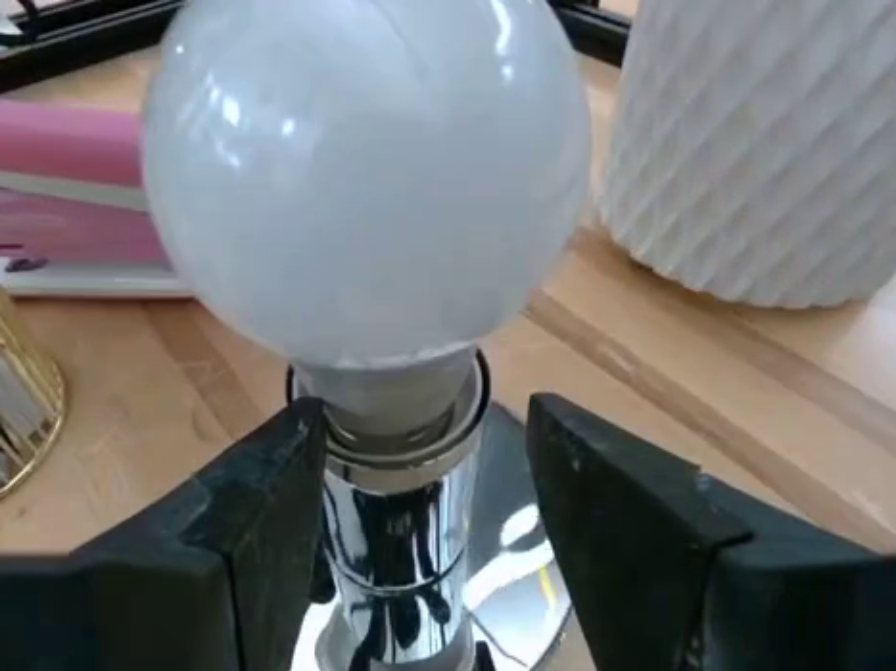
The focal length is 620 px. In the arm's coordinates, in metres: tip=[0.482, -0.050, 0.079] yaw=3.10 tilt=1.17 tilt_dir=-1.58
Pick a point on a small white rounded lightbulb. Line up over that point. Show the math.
Small white rounded lightbulb: at (367, 163)
Going straight down, the gripper lands at: (439, 426)
Gap right in the picture ≈ -0.005 m
Gap up in the picture ≈ -0.012 m, ignoring height (the point only appears above the landing spot because of the viewpoint)
Picture right, in the arm's axes = (cos(yaw), sin(yaw)) = (cos(3.10), sin(3.10)) = (-0.999, 0.042)
Picture up, in the arm's axes = (-sin(yaw), cos(yaw)) = (-0.042, -0.999)
Move = gap right × picture right + gap up × picture up = -0.005 × (-0.999, 0.042) + (-0.012) × (-0.042, -0.999) = (0.005, 0.012) m
Goal = tip + move = (0.482, -0.050) + (0.005, 0.012) = (0.487, -0.038) m
Distance to move = √(0.005² + 0.012²) = 0.013 m
Lined up already (within 0.02 m)? 0.013 < 0.02, so yes
